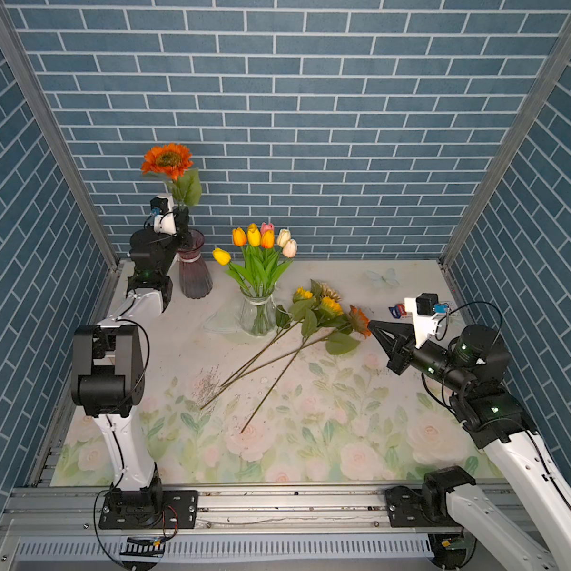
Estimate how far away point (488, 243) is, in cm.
106.0
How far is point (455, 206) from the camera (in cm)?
110.9
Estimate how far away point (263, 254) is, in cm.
88.6
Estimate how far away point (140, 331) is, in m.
0.623
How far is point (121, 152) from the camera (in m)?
0.960
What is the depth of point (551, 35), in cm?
76.3
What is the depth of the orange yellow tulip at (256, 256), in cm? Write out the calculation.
Opposite edges: (253, 222), (258, 290)
Actual size ≈ 18.2 cm
Size in pixels = √((258 − 253)² + (290 − 222)²) = 68 px
Focal length ≈ 350 px
Distance = focal length × actual size ÷ size in pixels = 350 × 18.2 ÷ 68 = 93.7 cm
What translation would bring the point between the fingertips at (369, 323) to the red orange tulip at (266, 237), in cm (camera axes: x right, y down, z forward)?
-20.4, -19.2, 15.2
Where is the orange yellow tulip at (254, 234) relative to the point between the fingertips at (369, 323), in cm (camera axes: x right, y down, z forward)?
-23.5, -20.3, 17.1
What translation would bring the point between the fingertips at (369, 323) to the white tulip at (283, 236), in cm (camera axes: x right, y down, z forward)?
-16.3, -19.8, 17.7
